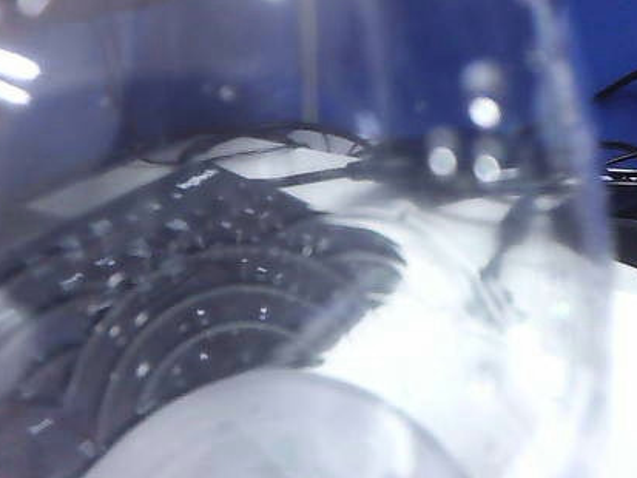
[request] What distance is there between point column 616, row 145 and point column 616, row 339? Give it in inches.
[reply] Roughly 11.3 in.
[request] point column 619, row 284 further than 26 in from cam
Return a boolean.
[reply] False
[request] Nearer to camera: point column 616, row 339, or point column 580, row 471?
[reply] Point column 580, row 471.
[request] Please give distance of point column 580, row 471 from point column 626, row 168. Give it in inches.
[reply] Roughly 13.1 in.
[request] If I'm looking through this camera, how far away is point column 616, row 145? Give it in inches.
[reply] Roughly 21.6 in.
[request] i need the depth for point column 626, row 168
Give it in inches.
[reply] Roughly 20.2 in.
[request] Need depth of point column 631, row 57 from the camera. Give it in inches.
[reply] Roughly 21.3 in.
